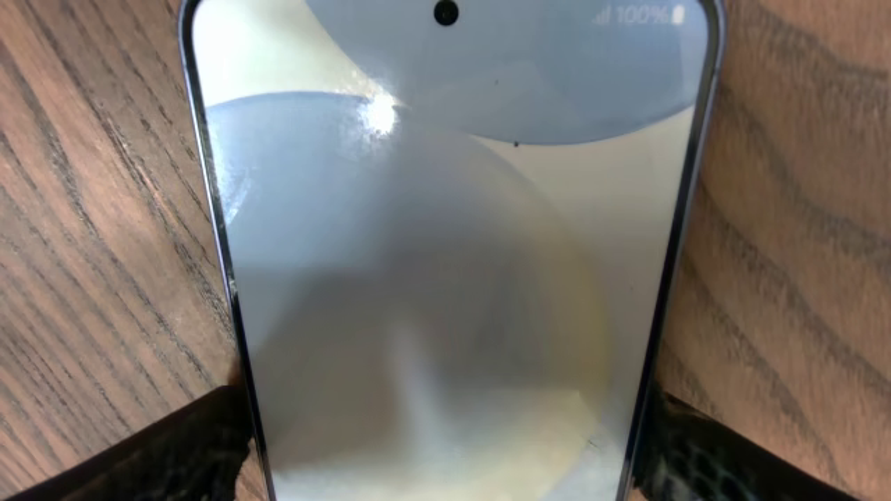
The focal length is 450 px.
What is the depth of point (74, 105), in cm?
7.7
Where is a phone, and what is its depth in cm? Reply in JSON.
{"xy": [450, 141], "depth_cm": 6.9}
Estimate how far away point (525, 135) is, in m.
0.069
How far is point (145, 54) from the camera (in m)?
0.074
